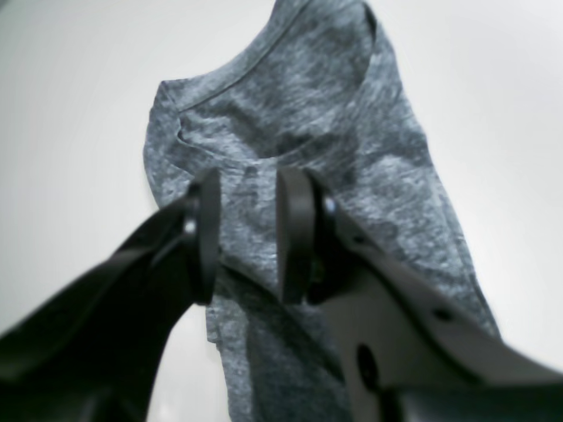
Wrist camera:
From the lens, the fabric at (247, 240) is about 19.7cm away.
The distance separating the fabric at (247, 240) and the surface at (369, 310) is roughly 12.9cm.
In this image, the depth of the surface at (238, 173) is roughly 21.2cm.
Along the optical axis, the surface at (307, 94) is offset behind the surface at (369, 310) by 12.7cm.
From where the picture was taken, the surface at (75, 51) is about 28.8cm away.
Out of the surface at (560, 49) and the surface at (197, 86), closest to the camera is the surface at (560, 49).
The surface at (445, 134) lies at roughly 17.9cm from the camera.
